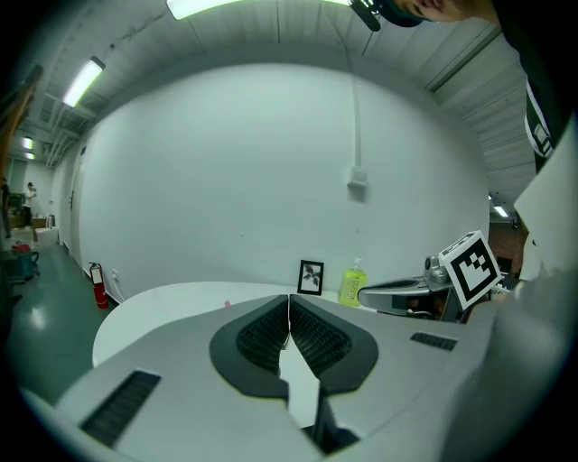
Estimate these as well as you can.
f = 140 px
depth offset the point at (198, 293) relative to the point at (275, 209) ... -0.206 m
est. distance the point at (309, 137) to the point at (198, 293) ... 0.889 m
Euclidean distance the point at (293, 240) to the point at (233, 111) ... 0.831 m
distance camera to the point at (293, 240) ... 0.659 m
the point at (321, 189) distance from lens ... 0.651 m
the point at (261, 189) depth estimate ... 0.650 m
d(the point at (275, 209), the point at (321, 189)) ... 0.251 m
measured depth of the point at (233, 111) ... 0.632 m
